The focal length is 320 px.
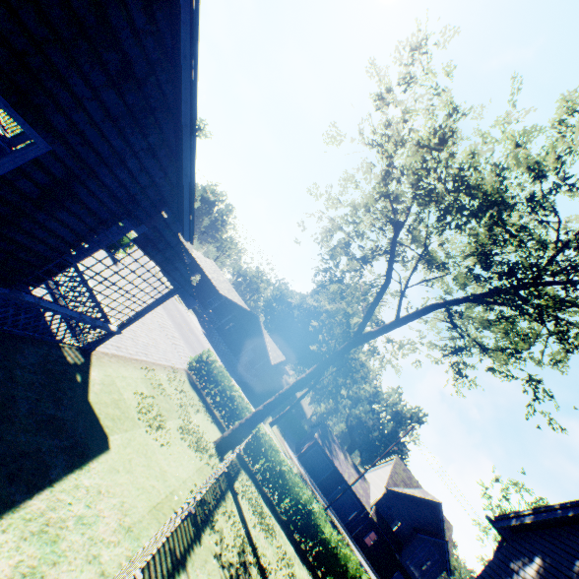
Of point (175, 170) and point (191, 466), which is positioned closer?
point (175, 170)

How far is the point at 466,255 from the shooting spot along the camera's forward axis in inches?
602

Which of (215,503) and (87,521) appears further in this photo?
(215,503)

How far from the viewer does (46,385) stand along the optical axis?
23.9ft

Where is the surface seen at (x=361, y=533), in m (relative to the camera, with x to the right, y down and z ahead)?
(8.95, 29.94, 39.46)

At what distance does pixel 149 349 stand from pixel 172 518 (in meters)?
9.65

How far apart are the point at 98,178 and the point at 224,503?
11679mm

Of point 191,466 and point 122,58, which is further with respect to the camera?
point 191,466

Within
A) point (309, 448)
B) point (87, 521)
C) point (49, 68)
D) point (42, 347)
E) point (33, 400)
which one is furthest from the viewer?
point (309, 448)

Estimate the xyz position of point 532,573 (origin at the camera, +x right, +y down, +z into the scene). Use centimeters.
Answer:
(597, 697, 785)

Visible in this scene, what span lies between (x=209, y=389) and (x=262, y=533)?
783 cm

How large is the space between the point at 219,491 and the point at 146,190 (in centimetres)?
1115

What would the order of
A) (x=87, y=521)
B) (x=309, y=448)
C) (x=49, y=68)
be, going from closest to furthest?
1. (x=49, y=68)
2. (x=87, y=521)
3. (x=309, y=448)

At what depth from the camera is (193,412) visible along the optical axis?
610 inches

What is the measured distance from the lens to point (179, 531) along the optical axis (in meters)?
8.26

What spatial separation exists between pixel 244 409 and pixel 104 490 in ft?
40.9

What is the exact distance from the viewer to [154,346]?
54.8 feet

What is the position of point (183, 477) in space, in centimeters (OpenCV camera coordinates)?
(-339, 601, 1033)

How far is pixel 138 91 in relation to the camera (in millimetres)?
4724

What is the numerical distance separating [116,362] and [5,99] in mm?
9327

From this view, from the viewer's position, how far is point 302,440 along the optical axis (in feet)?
161

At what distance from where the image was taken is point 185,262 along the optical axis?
27.9 ft

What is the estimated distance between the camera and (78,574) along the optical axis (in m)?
5.12
